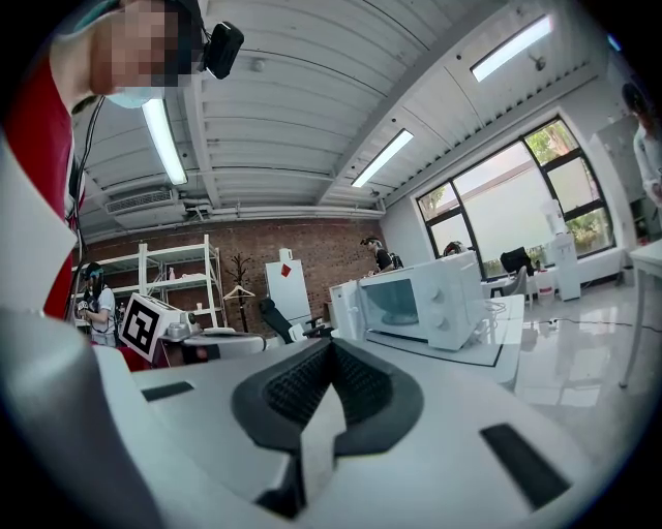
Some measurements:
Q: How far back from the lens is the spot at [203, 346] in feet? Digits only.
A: 0.5
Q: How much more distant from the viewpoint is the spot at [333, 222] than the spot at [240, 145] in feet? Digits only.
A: 6.3
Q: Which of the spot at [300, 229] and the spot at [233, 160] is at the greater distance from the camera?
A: spot at [300, 229]
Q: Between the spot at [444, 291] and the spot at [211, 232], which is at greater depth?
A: spot at [211, 232]
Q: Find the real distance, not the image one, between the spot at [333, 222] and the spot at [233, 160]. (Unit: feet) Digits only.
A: 7.4
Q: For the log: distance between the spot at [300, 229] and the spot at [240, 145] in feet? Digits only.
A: 5.9
